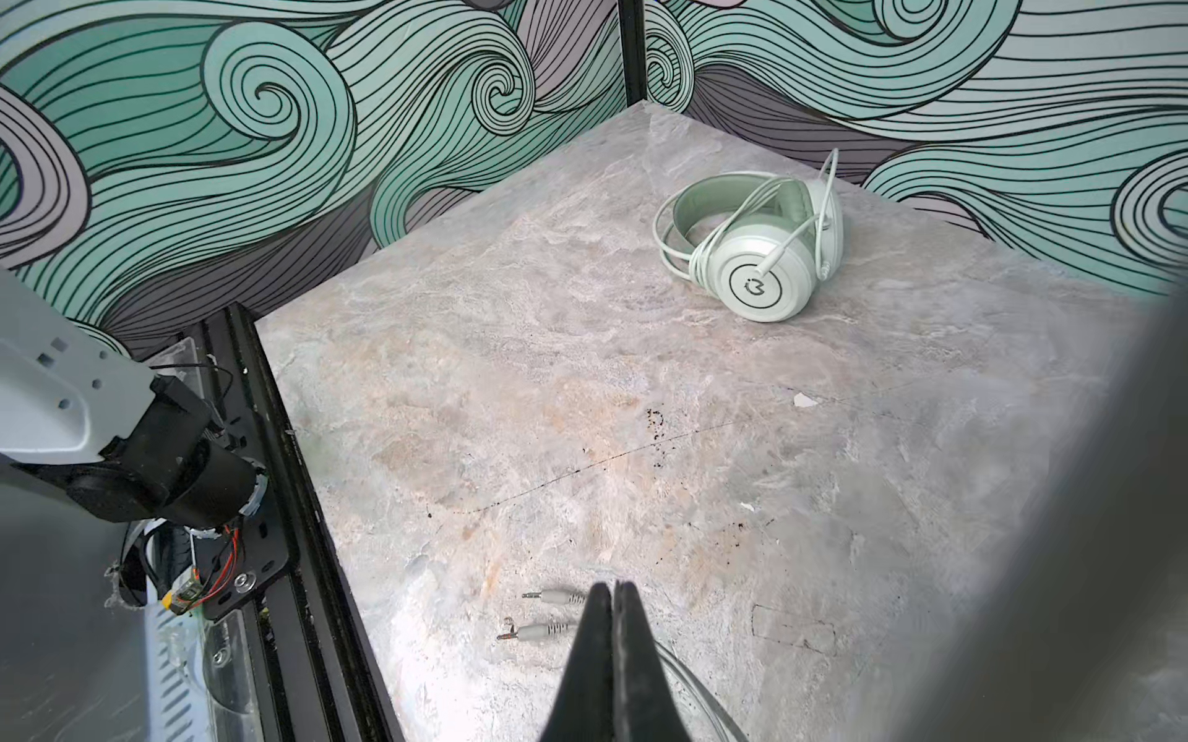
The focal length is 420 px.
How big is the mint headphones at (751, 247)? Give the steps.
Physical size ≈ 19.5 cm
Edges: (667, 266), (842, 227)
Apparent size = √((842 − 667)² + (266 − 227)²) = 179 px
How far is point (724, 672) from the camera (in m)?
0.285
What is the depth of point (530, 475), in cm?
38.4
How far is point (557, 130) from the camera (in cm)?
75.9
